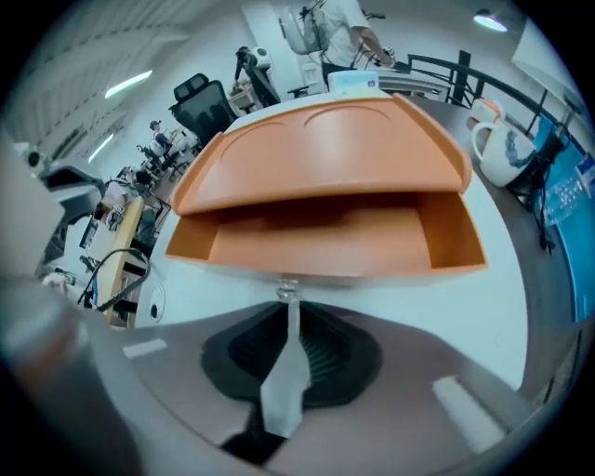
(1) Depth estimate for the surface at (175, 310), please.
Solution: Around 5.7 in
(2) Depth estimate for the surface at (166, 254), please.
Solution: Around 4.5 in
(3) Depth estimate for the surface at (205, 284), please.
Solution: Around 5.9 in
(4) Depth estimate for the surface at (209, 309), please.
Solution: Around 5.3 in
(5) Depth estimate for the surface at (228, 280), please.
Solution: Around 5.7 in
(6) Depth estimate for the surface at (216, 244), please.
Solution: Around 6.4 in
